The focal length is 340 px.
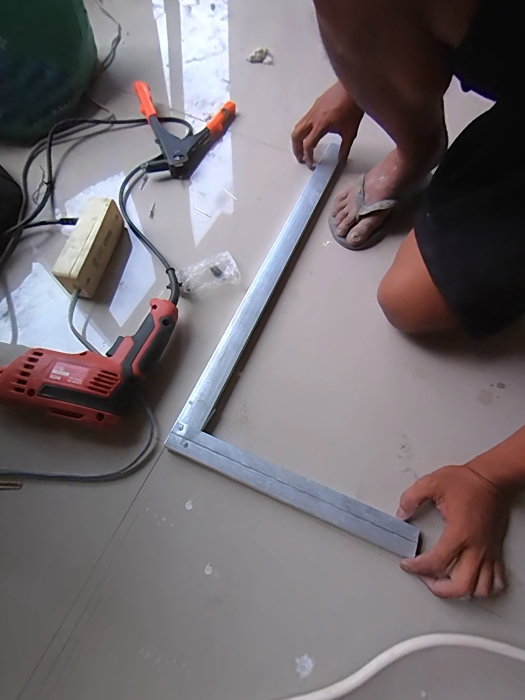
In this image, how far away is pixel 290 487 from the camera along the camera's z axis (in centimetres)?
40.7

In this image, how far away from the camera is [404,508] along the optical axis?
399 millimetres

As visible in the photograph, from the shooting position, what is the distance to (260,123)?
141.9cm

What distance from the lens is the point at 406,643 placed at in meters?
0.33

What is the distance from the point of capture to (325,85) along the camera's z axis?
1.47m

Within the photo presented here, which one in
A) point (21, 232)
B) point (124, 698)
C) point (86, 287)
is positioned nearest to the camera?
point (124, 698)

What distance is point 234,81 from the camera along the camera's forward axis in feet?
4.29

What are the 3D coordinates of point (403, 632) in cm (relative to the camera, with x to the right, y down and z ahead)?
(15.1, 30.5, 36.4)

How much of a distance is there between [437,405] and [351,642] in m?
0.31

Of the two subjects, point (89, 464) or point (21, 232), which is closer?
point (89, 464)

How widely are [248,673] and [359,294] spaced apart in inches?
20.58

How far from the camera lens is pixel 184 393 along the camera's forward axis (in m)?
0.45

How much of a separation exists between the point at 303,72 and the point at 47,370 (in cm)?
163.3

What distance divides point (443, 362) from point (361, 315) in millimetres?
145

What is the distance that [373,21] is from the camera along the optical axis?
0.26m

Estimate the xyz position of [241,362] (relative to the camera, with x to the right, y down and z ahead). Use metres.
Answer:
(-0.030, 0.018, 0.492)

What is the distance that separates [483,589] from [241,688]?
26.9 cm

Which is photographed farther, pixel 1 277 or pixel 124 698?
pixel 1 277

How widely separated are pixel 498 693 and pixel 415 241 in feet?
1.65

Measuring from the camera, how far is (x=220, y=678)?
34.4 centimetres

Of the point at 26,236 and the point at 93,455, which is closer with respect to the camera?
the point at 93,455

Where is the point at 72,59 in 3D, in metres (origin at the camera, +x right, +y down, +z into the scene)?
(-0.375, -0.572, 0.666)

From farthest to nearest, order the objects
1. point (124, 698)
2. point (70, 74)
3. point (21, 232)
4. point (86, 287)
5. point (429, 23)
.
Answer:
point (70, 74)
point (21, 232)
point (86, 287)
point (124, 698)
point (429, 23)
